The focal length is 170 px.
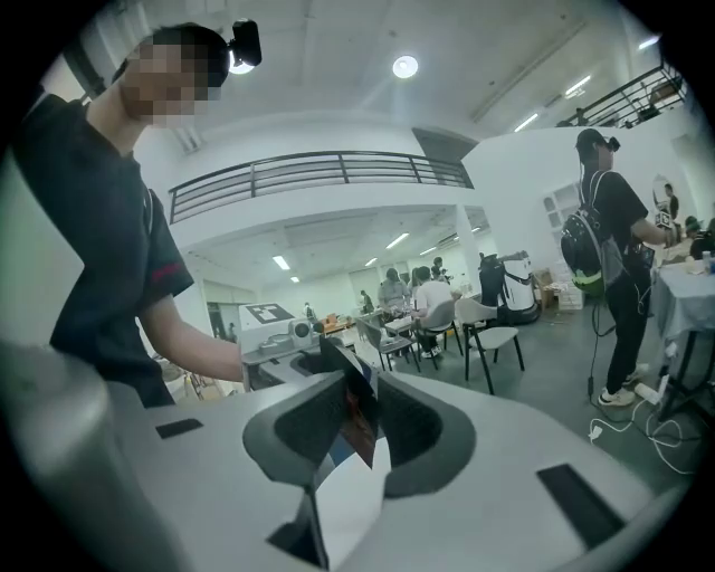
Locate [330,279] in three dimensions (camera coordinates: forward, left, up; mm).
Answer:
(6511, 1149, 261)

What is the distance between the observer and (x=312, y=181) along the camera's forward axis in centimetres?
279.9

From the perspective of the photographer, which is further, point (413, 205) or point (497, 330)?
point (413, 205)

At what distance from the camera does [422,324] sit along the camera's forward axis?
6.688 ft

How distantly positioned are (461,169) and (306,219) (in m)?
4.77

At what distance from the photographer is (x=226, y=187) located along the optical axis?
229.6cm

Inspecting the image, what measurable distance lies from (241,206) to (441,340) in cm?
398.0

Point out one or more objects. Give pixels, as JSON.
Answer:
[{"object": "tea bag", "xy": [361, 415]}]

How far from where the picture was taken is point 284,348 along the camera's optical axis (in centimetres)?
18.1

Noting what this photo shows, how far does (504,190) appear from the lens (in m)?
2.79

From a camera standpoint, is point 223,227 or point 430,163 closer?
point 223,227

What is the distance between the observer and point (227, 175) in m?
2.30

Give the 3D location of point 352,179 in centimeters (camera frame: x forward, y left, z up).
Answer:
(301.9, 14.2, 212.9)

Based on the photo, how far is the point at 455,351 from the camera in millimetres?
2201

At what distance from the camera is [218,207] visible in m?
2.30

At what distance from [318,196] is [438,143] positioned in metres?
5.25

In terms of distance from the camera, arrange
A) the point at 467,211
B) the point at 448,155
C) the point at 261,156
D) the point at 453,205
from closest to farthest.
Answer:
1. the point at 261,156
2. the point at 453,205
3. the point at 467,211
4. the point at 448,155

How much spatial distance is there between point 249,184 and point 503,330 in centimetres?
421.9
